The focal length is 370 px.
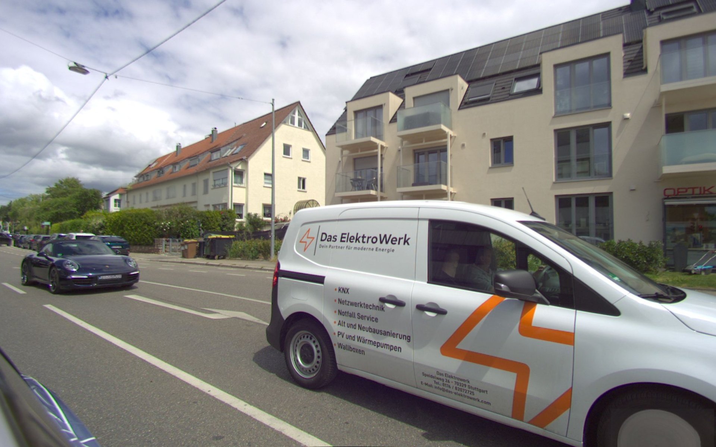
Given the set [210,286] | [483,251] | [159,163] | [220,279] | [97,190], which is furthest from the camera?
[159,163]

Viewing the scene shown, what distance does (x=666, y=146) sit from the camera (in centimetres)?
1369

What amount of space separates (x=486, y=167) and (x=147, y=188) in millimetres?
47049

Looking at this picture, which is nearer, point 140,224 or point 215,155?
point 140,224

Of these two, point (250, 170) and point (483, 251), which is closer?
point (483, 251)

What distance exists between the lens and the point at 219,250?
68.7 ft

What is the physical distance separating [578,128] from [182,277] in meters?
16.5

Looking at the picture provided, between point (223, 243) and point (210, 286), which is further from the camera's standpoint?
point (223, 243)

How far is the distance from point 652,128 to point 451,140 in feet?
25.4

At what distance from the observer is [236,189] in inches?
1259

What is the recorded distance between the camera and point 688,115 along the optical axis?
13507mm

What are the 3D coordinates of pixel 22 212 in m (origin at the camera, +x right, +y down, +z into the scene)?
(-52.51, -1.44, 59.26)

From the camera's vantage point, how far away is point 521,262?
2.48m

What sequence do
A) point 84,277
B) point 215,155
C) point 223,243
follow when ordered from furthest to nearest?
point 215,155 > point 223,243 > point 84,277

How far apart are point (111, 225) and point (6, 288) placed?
24.6 m

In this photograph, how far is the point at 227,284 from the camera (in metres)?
11.0

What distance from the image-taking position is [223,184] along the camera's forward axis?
3247cm

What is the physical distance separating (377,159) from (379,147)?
124 cm

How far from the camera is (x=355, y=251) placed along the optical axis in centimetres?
335

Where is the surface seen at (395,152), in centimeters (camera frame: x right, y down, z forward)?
(233, -367, 2015)

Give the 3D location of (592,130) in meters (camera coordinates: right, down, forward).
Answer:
(9.81, -3.65, 15.23)

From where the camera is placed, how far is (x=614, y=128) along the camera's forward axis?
14628 millimetres

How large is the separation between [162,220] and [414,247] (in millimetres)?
27253
